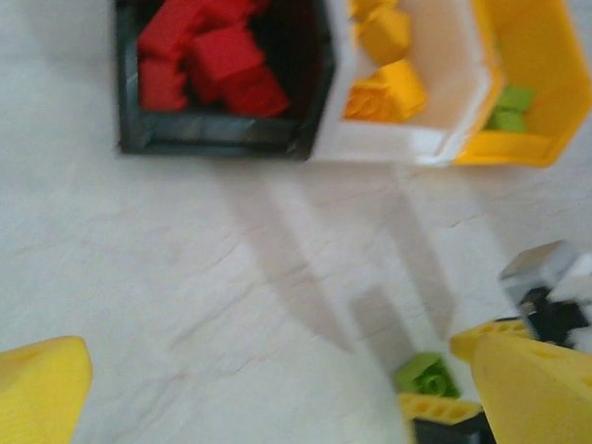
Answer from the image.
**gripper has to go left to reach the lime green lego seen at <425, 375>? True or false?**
False.

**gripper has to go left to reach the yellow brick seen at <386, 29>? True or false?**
False.

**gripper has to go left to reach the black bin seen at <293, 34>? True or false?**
False.

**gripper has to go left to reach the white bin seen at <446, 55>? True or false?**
False.

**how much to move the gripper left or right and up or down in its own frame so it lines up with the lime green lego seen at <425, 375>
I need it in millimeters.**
100 millimeters to the right / 141 millimeters down.

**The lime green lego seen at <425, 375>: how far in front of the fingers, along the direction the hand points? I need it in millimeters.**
115 millimeters.

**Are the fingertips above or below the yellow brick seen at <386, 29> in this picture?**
Below.

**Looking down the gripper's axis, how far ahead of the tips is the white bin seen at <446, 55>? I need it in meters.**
0.243 meters.

